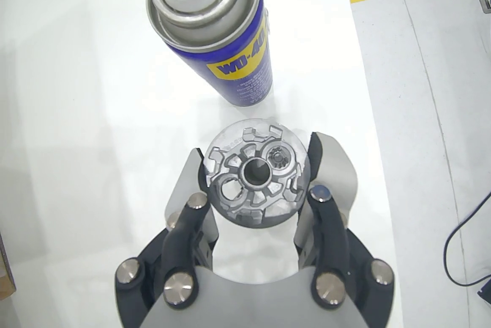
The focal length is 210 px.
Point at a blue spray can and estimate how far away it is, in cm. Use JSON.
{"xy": [205, 6], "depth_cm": 6.6}
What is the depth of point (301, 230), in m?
0.089
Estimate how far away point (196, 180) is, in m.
0.101
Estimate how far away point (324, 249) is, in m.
0.068
